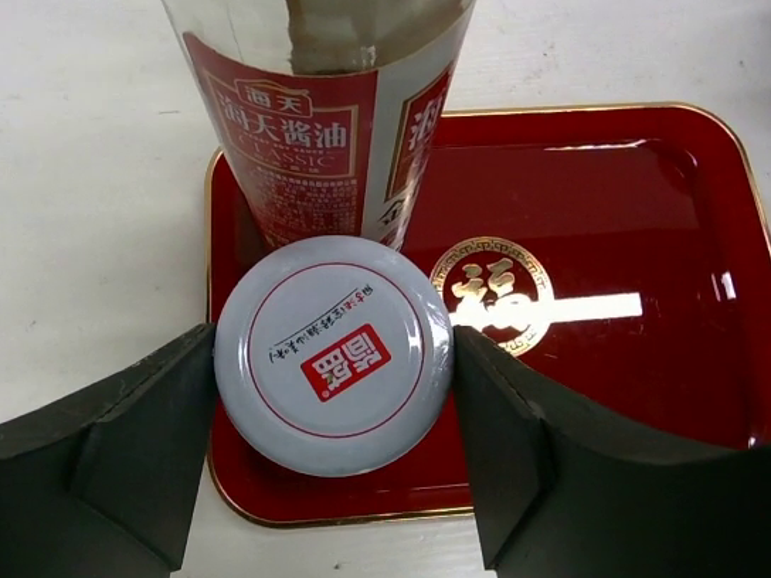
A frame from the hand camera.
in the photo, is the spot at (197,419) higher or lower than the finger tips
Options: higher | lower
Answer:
lower
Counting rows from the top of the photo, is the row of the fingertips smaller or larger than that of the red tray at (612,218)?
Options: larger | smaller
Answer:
larger
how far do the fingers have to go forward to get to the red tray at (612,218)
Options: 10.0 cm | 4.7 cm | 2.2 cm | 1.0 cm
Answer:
10.0 cm
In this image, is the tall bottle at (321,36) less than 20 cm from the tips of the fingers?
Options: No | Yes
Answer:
Yes
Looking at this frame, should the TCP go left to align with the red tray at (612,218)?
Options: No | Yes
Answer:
No
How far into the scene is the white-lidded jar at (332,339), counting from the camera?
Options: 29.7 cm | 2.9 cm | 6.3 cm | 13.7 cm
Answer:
13.7 cm
